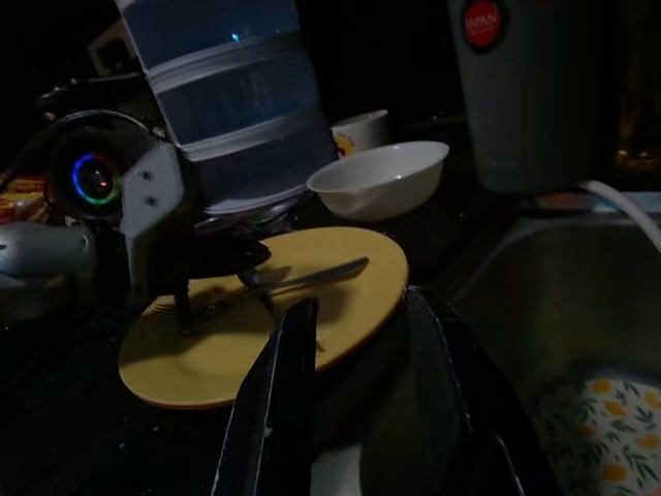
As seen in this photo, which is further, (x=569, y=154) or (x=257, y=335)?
(x=569, y=154)

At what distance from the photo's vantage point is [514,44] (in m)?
0.344

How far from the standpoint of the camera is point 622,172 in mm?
384

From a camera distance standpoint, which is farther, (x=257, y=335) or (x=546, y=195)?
(x=546, y=195)

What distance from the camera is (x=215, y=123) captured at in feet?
1.867

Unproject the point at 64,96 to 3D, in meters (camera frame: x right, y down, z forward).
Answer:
(-0.446, -0.237, 0.697)

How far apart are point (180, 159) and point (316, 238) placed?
6.42 inches

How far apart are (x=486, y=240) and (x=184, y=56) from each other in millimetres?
433

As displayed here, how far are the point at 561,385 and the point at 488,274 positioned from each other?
168 mm

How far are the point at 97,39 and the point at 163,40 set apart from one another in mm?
642

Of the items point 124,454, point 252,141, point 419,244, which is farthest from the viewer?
point 252,141

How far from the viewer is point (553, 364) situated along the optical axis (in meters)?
0.419

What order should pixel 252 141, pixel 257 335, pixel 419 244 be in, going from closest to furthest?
pixel 257 335
pixel 419 244
pixel 252 141

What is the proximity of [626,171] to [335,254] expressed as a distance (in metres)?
0.283

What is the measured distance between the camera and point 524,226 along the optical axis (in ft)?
1.325

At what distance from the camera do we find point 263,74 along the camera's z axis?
55.7 cm

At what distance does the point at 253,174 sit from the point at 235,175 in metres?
0.026

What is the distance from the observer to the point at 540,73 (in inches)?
13.75

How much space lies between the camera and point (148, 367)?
28.1 cm

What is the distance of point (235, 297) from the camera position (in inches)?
13.72

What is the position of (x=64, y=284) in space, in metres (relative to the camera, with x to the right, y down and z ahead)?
(-0.163, 0.029, 0.254)

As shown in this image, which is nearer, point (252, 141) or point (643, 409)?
point (643, 409)

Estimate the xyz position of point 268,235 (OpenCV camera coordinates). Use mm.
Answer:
(-70, -3, 479)
